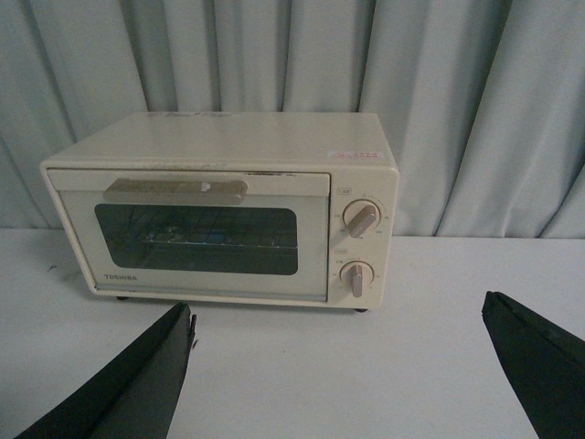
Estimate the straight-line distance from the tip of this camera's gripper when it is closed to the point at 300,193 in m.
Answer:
0.26

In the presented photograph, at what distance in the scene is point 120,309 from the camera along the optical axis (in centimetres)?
47.1

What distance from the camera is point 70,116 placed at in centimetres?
52.6

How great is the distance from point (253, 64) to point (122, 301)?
0.36m

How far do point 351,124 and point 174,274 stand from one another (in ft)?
0.93

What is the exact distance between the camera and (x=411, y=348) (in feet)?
1.36

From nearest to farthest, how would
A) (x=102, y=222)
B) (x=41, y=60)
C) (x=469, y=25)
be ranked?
1. (x=102, y=222)
2. (x=469, y=25)
3. (x=41, y=60)

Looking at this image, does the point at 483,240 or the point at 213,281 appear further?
the point at 483,240

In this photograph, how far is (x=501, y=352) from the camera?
0.09 meters

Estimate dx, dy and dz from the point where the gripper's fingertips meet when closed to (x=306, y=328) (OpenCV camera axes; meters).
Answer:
(0.008, 0.104, 0.339)

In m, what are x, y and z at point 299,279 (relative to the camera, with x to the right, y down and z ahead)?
(0.007, 0.063, 0.416)

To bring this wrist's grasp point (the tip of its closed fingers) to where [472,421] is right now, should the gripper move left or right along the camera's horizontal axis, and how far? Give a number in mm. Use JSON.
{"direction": "right", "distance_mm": 161}

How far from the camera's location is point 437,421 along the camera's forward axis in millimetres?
341

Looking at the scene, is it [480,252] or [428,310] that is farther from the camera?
[480,252]

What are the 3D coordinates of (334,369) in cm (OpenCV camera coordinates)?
(4.4, 15.6, 39.2)

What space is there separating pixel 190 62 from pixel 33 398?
0.43 m

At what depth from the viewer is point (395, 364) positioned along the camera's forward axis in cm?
39.6

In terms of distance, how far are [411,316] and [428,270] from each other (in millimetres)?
107

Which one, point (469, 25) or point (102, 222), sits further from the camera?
point (469, 25)

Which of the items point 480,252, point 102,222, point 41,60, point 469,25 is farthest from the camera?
point 480,252

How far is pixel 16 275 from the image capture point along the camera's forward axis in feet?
1.75

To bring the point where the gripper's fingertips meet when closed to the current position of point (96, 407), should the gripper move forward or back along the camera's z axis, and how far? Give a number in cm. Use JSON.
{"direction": "back", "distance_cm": 3.6}

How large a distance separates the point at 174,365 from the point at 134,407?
0.02 m

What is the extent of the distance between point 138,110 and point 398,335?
1.538 feet

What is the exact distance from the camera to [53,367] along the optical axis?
39.4cm

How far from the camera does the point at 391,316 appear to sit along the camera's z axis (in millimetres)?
455

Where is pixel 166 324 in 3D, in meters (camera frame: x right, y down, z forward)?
(-0.030, 0.024, 0.087)
